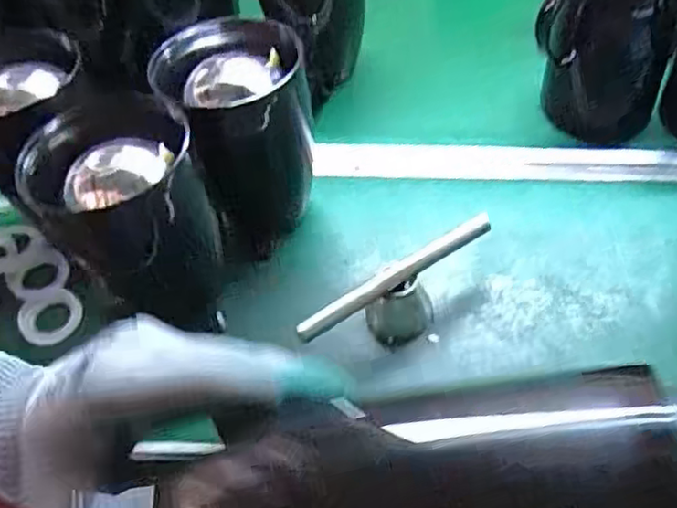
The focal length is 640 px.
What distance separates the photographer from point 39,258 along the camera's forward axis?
0.68m

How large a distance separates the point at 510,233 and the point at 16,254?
1.685 ft

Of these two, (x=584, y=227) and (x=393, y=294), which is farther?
(x=584, y=227)

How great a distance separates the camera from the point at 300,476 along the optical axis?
0.23 metres

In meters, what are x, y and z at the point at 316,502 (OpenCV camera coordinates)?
(-0.007, 0.086, 0.217)

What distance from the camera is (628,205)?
2.125 feet

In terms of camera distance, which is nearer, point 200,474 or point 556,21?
point 200,474

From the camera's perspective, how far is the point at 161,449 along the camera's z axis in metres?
0.24

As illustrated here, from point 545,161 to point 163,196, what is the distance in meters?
0.40

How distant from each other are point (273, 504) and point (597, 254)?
488mm

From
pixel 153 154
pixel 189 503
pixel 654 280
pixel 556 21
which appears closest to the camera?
pixel 189 503

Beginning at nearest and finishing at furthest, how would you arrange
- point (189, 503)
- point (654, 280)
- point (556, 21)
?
point (189, 503) < point (654, 280) < point (556, 21)

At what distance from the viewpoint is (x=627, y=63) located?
2.300 feet

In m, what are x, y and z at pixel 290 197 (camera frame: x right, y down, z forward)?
(-0.047, -0.055, 0.645)

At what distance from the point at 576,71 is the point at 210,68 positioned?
40.1cm

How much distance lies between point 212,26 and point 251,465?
474mm

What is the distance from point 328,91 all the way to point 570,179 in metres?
0.31

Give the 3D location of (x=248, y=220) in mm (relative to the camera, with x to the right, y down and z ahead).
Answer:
(-89, -32, 655)

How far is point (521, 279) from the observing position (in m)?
0.60

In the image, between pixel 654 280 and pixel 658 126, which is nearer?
pixel 654 280

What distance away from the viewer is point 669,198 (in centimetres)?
64.5

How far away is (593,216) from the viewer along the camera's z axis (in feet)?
2.11

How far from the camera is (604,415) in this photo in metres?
0.20
